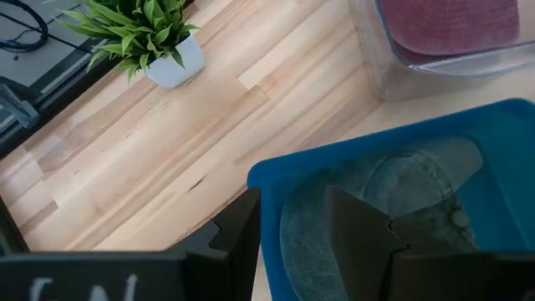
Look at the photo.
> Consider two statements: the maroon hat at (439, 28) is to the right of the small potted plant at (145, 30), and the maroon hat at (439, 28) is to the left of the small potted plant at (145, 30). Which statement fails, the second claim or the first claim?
the second claim
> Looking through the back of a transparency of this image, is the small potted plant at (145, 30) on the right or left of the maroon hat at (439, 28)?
right
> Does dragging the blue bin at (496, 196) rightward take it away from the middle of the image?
yes
